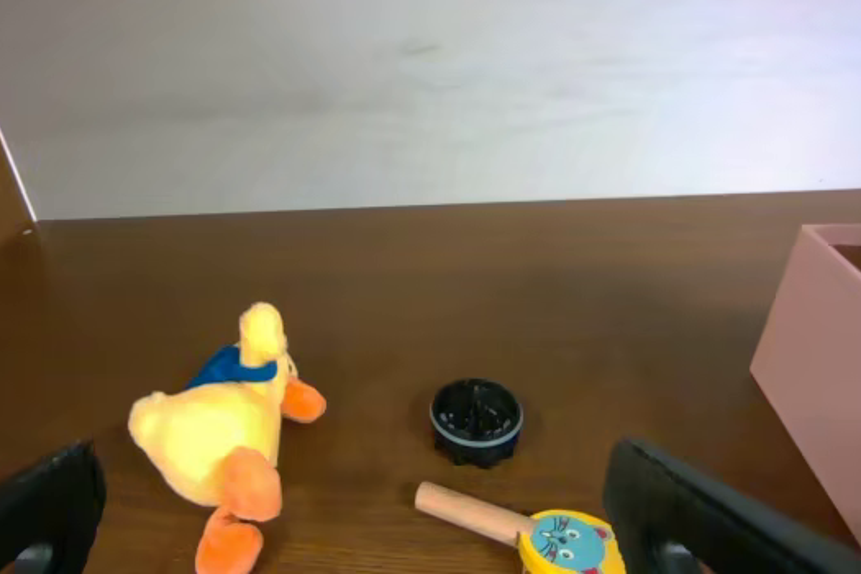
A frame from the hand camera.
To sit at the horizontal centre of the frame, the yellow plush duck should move right.
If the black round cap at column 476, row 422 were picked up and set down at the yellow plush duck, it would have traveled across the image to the left.
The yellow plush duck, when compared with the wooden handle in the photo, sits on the left.
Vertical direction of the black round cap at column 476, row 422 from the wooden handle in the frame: up
